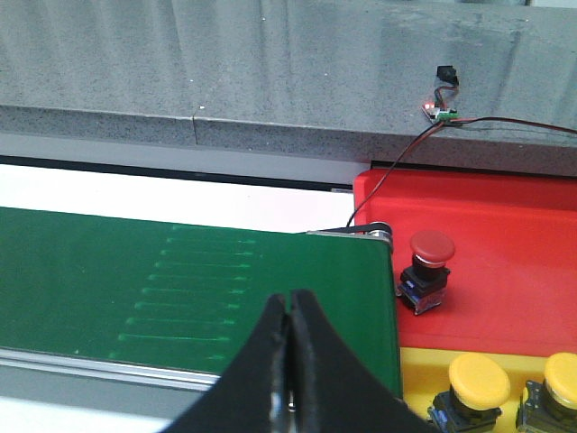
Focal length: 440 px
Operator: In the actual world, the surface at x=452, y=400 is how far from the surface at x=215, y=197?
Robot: 36.2 centimeters.
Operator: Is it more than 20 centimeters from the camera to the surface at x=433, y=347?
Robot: Yes.
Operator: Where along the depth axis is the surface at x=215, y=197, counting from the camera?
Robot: 57.0 centimeters.
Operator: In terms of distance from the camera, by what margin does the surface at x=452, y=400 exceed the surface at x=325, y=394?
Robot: 24.1 centimeters.
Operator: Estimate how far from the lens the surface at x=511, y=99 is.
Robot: 58.8 centimeters.
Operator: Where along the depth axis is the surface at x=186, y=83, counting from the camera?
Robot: 61.3 centimeters.
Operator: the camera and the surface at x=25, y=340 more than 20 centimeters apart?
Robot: Yes.
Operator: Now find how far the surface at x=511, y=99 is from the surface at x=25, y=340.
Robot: 60.0 centimeters.
